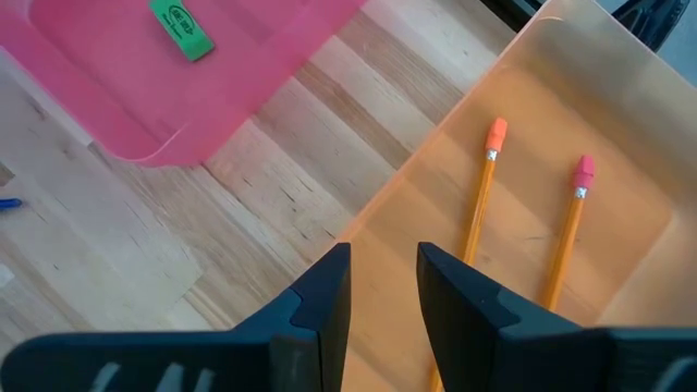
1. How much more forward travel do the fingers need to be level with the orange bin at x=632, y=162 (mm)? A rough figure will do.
approx. 156 millimeters
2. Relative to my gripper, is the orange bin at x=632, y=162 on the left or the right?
right
